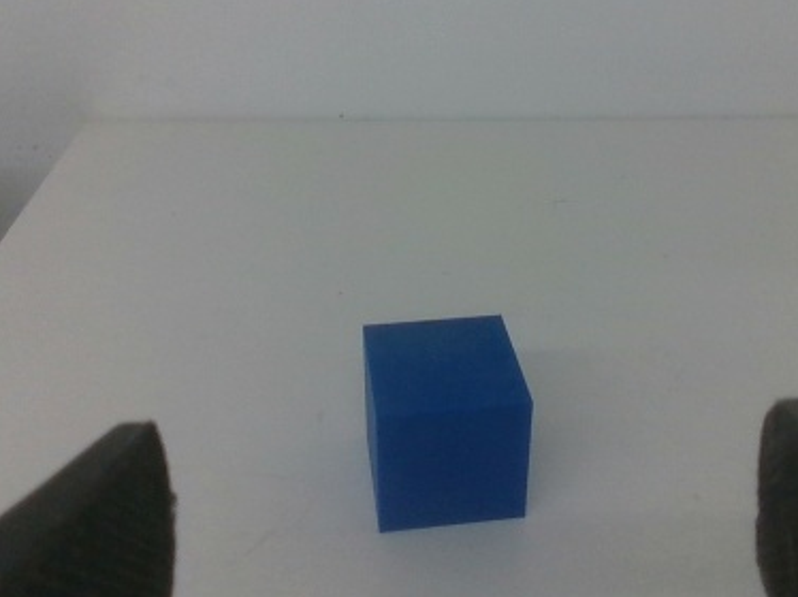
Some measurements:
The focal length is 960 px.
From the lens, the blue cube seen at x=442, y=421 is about 31 centimeters away.
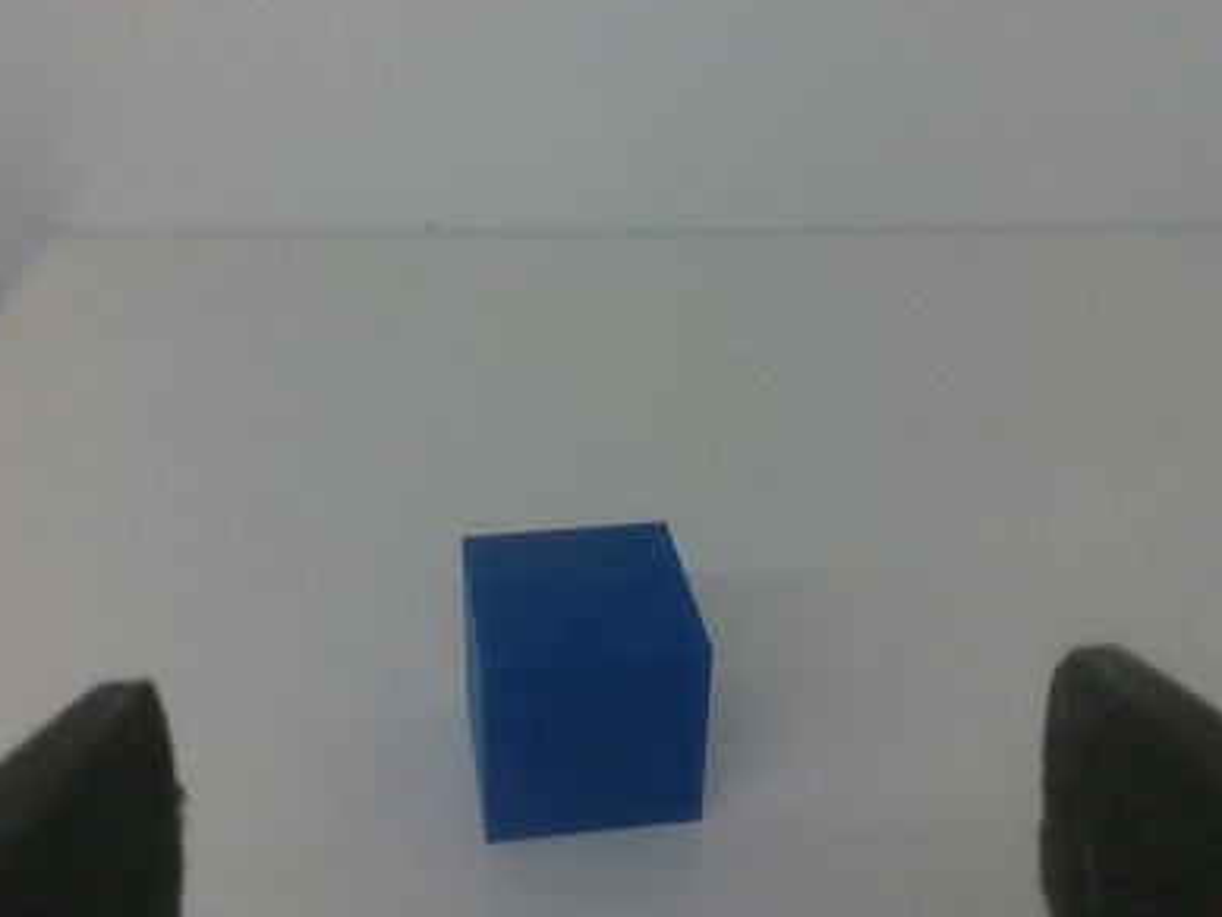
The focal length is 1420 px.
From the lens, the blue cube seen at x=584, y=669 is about 31 centimeters away.
